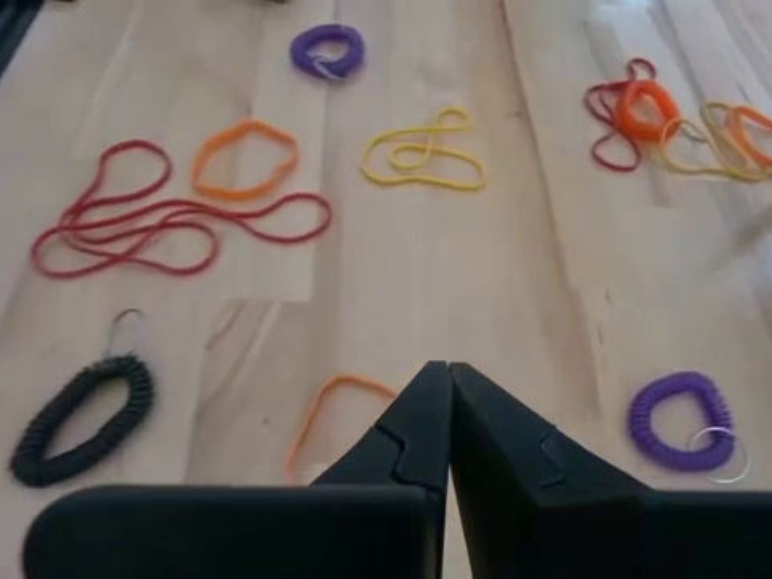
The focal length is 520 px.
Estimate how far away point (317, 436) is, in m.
0.226
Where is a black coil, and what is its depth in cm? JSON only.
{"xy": [41, 472], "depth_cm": 20.0}
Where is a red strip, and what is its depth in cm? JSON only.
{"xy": [86, 235], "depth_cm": 26.3}
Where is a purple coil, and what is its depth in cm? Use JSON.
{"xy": [336, 69], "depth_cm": 35.0}
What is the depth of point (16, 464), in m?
0.201
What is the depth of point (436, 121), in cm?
34.1
